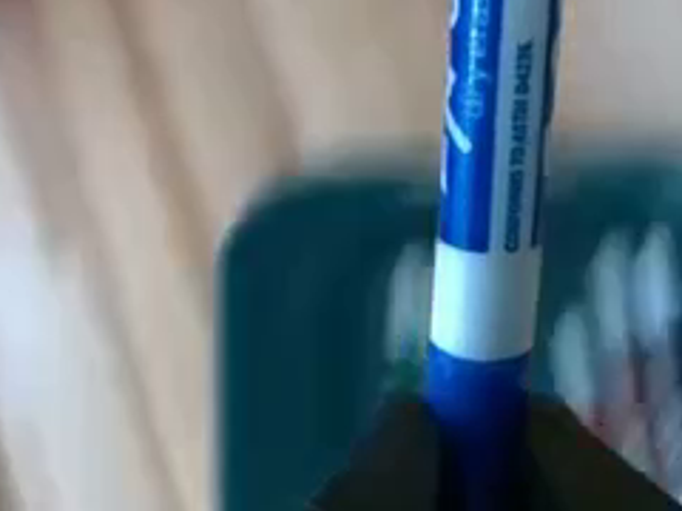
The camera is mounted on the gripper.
- Please tell me the depth of the surface at (444, 4) as seen from the camera. Report lengths in cm.
- Around 31.3 cm
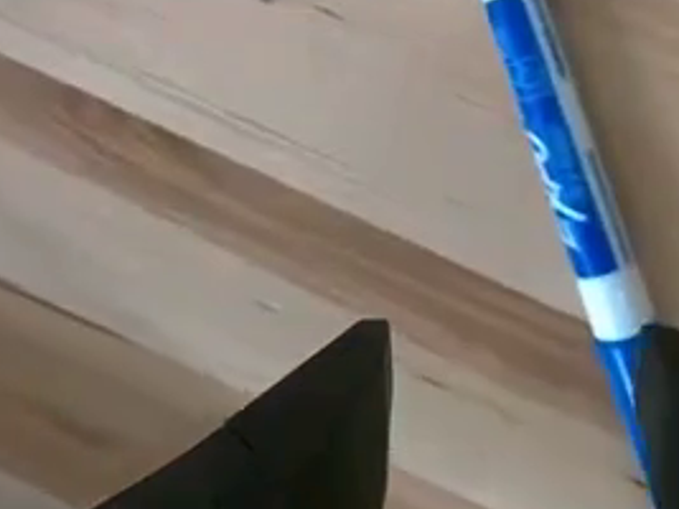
- Please tell me the depth of the surface at (347, 217) as seen from the camera. Report lengths in cm.
- Around 15.5 cm
